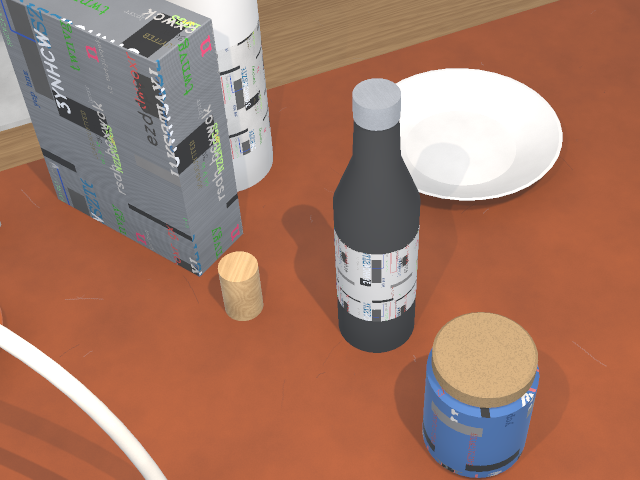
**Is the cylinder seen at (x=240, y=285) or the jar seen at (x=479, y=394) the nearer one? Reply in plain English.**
The jar is closer.

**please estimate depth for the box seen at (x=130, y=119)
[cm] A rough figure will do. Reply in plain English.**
71cm or so.

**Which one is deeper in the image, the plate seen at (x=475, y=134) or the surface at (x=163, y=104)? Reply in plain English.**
The plate seen at (x=475, y=134) is further.

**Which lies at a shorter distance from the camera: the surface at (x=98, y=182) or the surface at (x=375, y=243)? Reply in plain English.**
the surface at (x=375, y=243)

